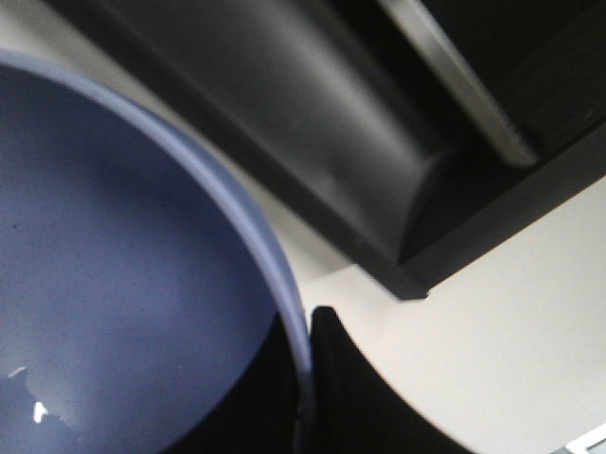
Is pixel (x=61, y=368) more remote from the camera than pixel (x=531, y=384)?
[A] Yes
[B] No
B
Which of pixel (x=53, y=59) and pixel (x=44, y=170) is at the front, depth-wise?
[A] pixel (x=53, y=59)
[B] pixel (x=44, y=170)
B
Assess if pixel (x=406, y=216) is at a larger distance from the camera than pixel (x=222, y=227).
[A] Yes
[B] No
A
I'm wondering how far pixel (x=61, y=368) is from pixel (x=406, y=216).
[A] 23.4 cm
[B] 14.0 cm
A
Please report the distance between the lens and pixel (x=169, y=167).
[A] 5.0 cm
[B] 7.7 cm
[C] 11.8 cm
C
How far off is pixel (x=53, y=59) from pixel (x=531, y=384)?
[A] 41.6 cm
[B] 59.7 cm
B
